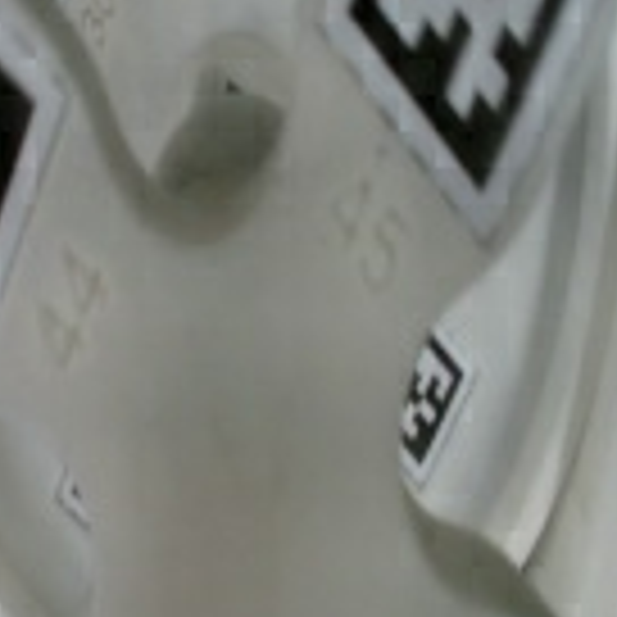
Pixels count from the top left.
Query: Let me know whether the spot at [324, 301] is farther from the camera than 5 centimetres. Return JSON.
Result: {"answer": true}
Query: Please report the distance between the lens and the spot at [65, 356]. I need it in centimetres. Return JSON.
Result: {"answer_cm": 8.8}
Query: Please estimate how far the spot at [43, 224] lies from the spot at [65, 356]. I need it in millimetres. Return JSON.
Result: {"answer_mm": 10}
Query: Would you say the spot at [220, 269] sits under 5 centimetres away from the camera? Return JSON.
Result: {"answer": false}
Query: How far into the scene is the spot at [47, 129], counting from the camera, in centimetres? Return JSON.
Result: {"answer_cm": 8.3}
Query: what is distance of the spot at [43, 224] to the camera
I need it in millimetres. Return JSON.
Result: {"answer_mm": 85}
